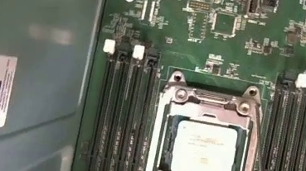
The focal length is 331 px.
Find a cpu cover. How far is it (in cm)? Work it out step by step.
Location: (212, 106)
Endpoints: (150, 138), (255, 156)
Span in pixels = √((255 − 150)² + (156 − 138)²) = 107 px
True span ≈ 7.7 cm
Distance = focal length × true span ÷ span in pixels = 331 × 7.7 ÷ 107 = 23.8 cm
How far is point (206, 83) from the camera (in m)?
0.241
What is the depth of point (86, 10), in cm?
21.2
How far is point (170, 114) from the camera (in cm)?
23.4
